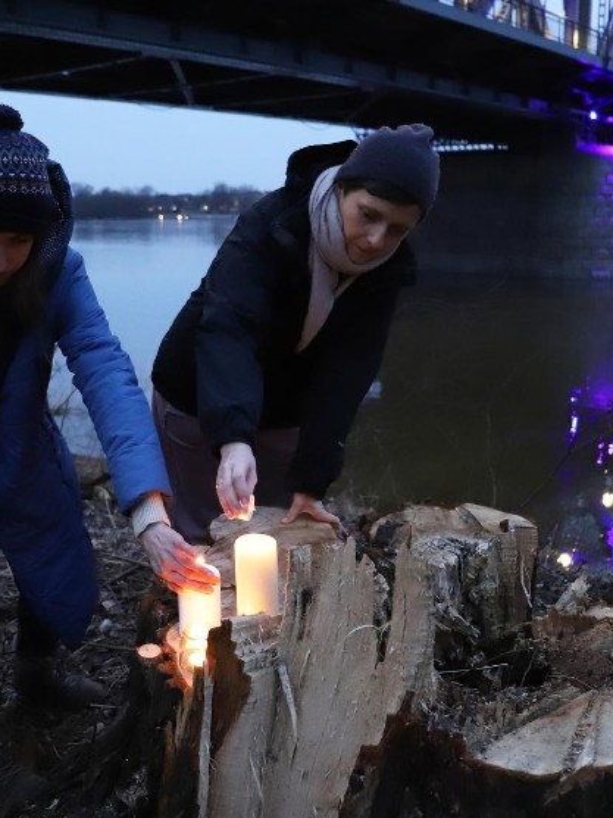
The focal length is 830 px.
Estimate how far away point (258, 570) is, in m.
2.10
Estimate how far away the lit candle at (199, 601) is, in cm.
209.4
